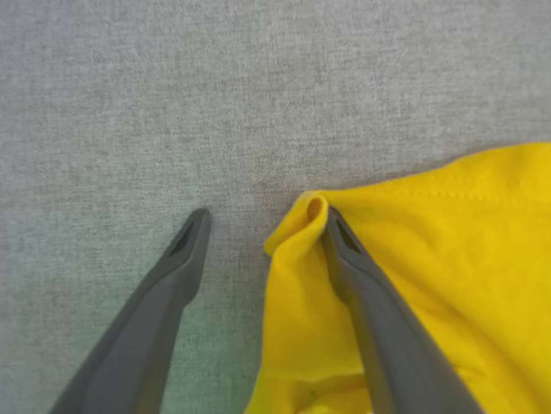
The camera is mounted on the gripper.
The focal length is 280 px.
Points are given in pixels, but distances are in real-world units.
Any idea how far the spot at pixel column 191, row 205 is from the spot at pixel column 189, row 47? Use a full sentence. distance from the spot at pixel column 191, row 205 to the spot at pixel column 189, row 47 is roughly 62 millimetres
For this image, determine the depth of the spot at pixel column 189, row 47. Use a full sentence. The camera is separated from the spot at pixel column 189, row 47 by 104 millimetres.
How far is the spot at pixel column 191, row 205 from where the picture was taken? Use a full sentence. The camera's distance to the spot at pixel column 191, row 205 comes out to 110 millimetres.
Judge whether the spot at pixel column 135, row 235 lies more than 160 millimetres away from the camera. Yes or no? No
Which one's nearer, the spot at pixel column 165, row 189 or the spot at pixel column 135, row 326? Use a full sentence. In the depth comparison of the spot at pixel column 165, row 189 and the spot at pixel column 135, row 326, the closer one is the spot at pixel column 135, row 326.
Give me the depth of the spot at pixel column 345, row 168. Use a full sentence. The spot at pixel column 345, row 168 is at a depth of 112 millimetres.
